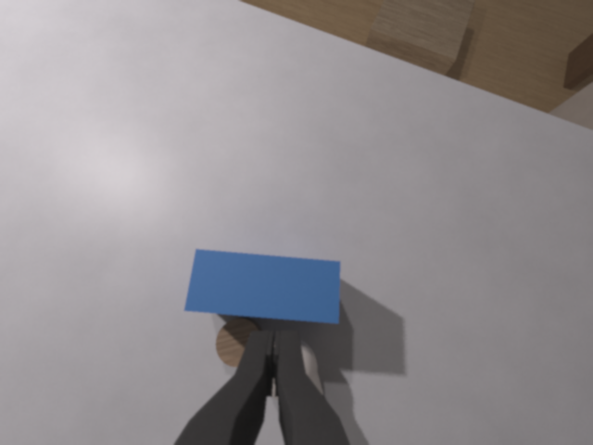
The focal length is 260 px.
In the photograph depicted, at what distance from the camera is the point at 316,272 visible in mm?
183

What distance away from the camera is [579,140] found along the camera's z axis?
29.7cm

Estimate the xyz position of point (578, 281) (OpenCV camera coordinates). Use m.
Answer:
(0.272, 0.057, 0.251)

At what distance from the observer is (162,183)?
10.31 inches

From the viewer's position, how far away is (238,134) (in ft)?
0.921

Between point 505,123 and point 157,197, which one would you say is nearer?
point 157,197

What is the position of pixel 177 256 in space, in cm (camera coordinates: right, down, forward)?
(-11.1, 3.1, 24.2)

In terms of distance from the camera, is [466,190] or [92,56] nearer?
[466,190]

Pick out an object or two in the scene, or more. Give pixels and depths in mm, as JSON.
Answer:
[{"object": "cylinder", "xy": [234, 339], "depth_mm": 204}, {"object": "block", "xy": [264, 286], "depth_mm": 178}]

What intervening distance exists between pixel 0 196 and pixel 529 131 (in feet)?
1.833

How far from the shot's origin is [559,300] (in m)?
0.245

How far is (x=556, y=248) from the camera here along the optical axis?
25.9 centimetres

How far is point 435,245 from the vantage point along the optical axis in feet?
0.837

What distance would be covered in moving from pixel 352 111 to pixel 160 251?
0.249 meters

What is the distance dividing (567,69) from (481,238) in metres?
2.121

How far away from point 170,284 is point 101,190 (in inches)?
4.69

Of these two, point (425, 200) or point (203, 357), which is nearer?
point (203, 357)

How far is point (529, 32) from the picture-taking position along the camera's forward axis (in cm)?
162.8
